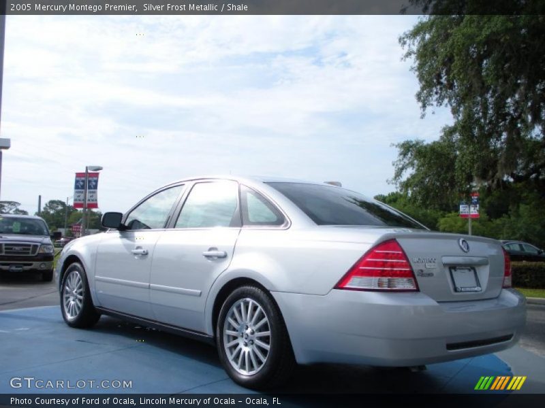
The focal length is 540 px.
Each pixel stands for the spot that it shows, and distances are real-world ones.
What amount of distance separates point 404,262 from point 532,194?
1890cm

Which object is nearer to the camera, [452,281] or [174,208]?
[452,281]

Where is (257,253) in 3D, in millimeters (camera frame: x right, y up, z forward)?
(-112, -362, 3982)

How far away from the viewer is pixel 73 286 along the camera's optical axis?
6105 mm

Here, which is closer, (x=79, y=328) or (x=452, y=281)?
(x=452, y=281)

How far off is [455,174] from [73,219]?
221 ft

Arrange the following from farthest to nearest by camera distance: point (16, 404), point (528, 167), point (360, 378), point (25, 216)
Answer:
1. point (528, 167)
2. point (25, 216)
3. point (360, 378)
4. point (16, 404)

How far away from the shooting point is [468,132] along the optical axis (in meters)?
15.5

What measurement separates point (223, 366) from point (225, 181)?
1.60m

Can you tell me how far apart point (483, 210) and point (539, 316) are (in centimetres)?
4664

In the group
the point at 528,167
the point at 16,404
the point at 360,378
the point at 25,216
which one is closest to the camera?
the point at 16,404

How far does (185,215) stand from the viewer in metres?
4.97

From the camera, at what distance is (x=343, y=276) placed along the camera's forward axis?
3439mm

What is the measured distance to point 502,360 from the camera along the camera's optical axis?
5.46 m

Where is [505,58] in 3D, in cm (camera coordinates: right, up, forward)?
(601, 376, 1398)

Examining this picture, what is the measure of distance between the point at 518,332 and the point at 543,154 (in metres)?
15.1

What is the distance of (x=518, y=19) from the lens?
13.1m

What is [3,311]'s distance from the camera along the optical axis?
7.28 meters

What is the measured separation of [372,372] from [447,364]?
76cm

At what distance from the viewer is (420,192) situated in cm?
1902

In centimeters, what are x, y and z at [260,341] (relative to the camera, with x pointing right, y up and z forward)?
(-8, -97, 383)

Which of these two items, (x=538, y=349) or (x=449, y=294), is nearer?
(x=449, y=294)

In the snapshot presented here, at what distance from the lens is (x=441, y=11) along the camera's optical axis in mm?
15547
